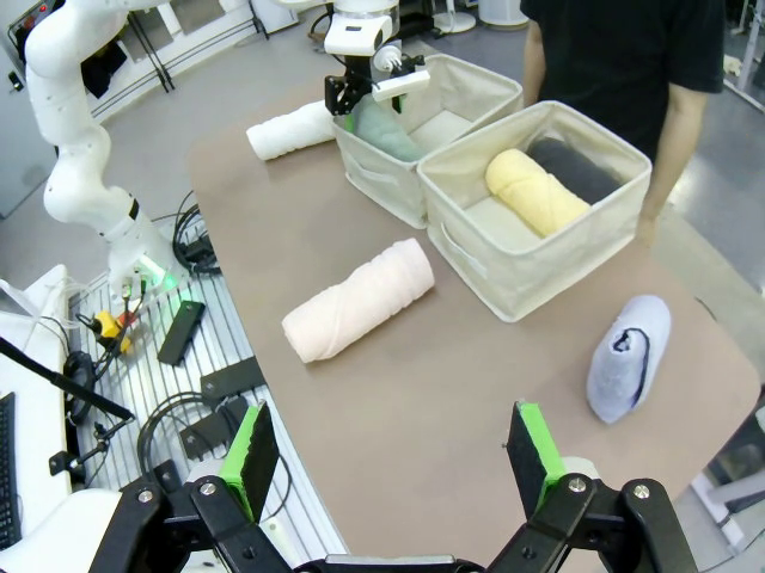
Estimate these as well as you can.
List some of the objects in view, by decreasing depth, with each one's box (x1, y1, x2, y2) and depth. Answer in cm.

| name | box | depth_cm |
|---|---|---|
| white rolled towel | [246, 101, 335, 161] | 83.2 |
| beige fabric storage bin | [335, 55, 522, 228] | 79.4 |
| yellow rolled towel | [485, 149, 589, 236] | 63.3 |
| dark gray rolled towel | [527, 137, 622, 205] | 61.4 |
| white rolled towel | [282, 238, 434, 363] | 55.9 |
| beige fabric storage bin | [418, 101, 651, 322] | 49.2 |
| white rolled towel | [587, 295, 672, 424] | 34.8 |

